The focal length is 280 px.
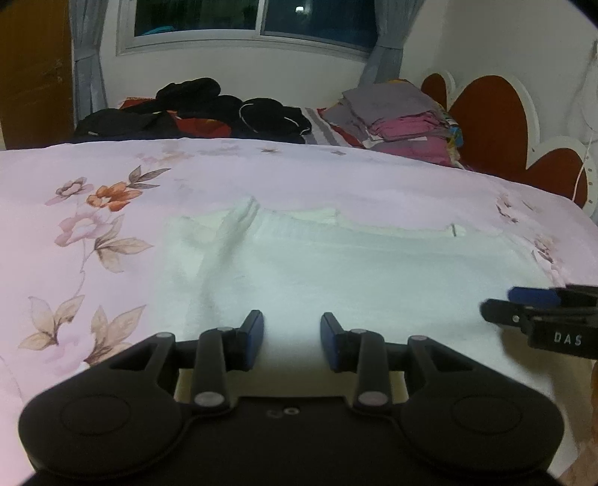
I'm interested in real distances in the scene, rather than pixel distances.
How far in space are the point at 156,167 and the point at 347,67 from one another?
5.345ft

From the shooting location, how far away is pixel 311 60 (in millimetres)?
1371

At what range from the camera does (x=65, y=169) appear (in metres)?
0.25

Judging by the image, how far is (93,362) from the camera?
11.7 cm

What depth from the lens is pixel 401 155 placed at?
3.517 feet

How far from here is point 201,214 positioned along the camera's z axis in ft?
0.73

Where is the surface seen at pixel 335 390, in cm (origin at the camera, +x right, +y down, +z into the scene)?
(2.2, 7.5, 13.5)

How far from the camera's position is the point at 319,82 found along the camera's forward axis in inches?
57.72

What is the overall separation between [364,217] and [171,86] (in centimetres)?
124.0

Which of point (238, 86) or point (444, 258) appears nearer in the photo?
point (444, 258)

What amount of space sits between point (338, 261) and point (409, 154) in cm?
106.4

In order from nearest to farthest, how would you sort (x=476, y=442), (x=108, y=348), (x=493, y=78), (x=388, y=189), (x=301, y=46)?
(x=476, y=442), (x=108, y=348), (x=388, y=189), (x=493, y=78), (x=301, y=46)

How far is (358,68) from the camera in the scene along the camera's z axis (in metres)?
1.43

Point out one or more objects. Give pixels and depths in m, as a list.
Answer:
- white garment (336, 269): 0.202 m

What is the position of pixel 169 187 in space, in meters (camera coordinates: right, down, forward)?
(-0.122, -0.062, 0.244)

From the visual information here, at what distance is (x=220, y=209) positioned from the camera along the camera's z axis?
0.756 ft

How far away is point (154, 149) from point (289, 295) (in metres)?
0.27

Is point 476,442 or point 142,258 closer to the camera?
point 476,442
